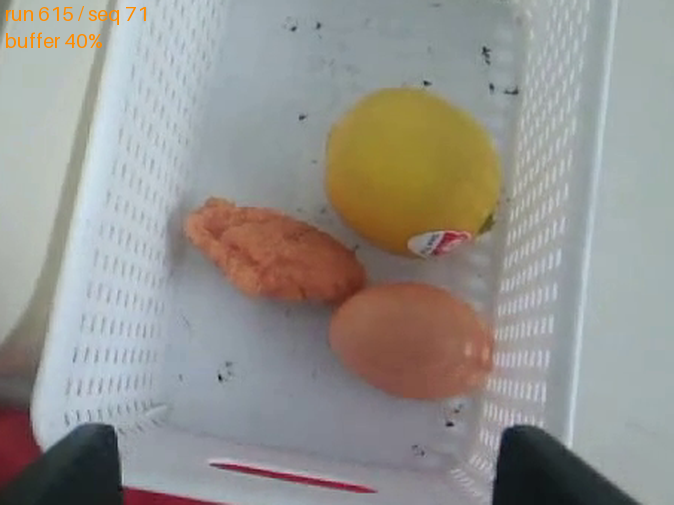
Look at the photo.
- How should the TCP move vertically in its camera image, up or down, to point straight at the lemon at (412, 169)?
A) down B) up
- B) up
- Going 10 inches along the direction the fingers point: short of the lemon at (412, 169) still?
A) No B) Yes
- A) No
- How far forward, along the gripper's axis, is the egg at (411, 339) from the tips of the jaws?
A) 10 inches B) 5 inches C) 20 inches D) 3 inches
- B) 5 inches
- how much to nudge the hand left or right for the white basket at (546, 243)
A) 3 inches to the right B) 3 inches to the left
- A) 3 inches to the right
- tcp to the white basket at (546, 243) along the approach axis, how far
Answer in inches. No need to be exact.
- 5 inches.
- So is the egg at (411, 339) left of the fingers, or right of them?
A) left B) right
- B) right
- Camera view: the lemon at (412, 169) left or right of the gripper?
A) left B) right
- B) right
